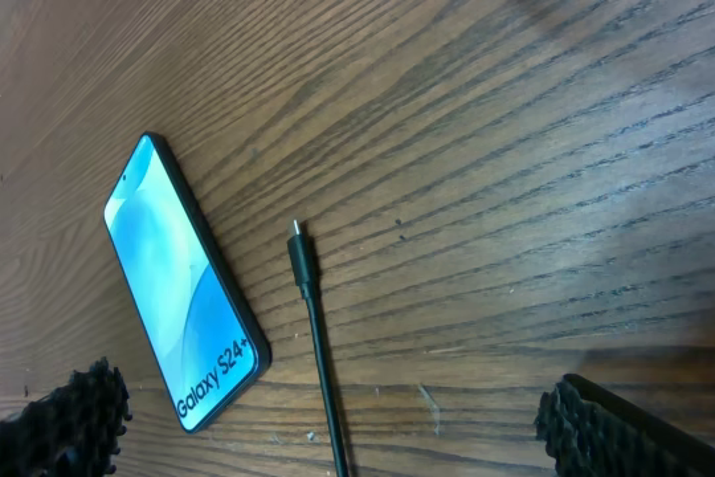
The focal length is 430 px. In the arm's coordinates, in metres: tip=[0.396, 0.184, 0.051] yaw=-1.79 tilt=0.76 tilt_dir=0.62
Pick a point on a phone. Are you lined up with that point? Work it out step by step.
Phone: at (200, 325)
Spot straight below the gripper: (450, 347)
Error right in the image ≈ -0.127 m
Error up in the image ≈ -0.005 m (as if seen from straight overhead; perspective puts the point's pixel above the landing spot)
Image right, in the arm's axes = (cos(yaw), sin(yaw)) = (cos(-1.79), sin(-1.79)) = (-0.217, -0.976)
Image up, in the arm's axes = (-sin(yaw), cos(yaw)) = (0.976, -0.217)
Move = error right × image right + error up × image up = -0.127 × (-0.217, -0.976) + (-0.005) × (0.976, -0.217) = (0.023, 0.125) m
Target = tip + move = (0.396, 0.184) + (0.023, 0.125) = (0.419, 0.309) m
Length of the move = √(0.023² + 0.125²) = 0.127 m
Lined up (within 0.02 m)? 0.127 ≥ 0.02, so no
